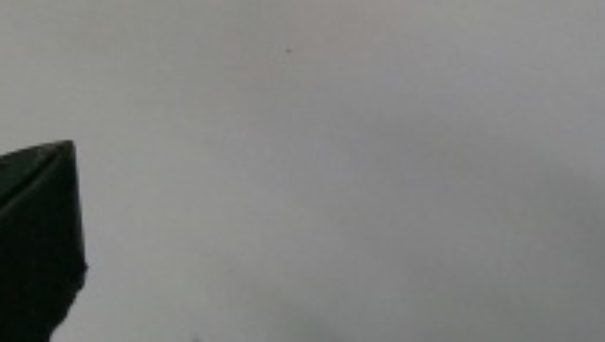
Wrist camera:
### How much distance lies between the surface at column 170, row 267 and the surface at column 603, row 133, point to point, in inches? Round it. Don't use digits.
five inches

### How much distance separates the camera from the surface at column 42, row 194, in inches? Round it. Don't use digits.
three inches

### Depth estimate for the surface at column 112, row 290, please. Use inches. Round it. Don't use digits.
seven inches

### Less than 3.3 inches between the lens and the surface at column 545, row 138? Reply YES or NO.
NO

### What depth would a depth sensor at the camera report for the surface at column 249, row 77, in inches? Round it. Don't use digits.
eight inches

### What's the distance between the surface at column 42, row 194 and the surface at column 112, row 290, in inches? Round it. Don't use digits.
four inches

### Can you tell if the surface at column 249, row 10 is closer to the camera than the surface at column 170, row 267? Reply YES or NO.
NO

### Work out how far the surface at column 603, row 133 is from the camera's viewpoint. Use inches. Round it. Don't use digits.
seven inches

